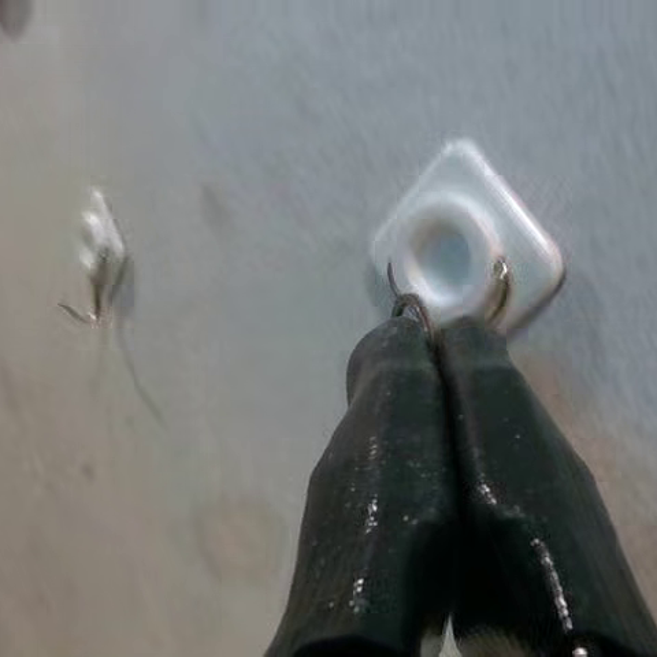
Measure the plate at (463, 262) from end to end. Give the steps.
Actual span ≈ 3.3 cm
Edge pixels: (426, 308), (517, 197)
Span in the image = √((517 − 426)² + (308 − 197)²) = 144 px
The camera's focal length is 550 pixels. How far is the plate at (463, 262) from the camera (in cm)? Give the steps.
Distance = focal length × actual span ÷ span in the image = 550 × 3.3 ÷ 144 = 12.6 cm
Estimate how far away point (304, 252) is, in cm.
17.0
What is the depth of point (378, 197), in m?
0.15
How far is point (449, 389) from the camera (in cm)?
8.5
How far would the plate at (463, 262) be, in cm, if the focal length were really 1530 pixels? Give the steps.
Distance = focal length × actual span ÷ span in the image = 1530 × 3.3 ÷ 144 = 35.1 cm
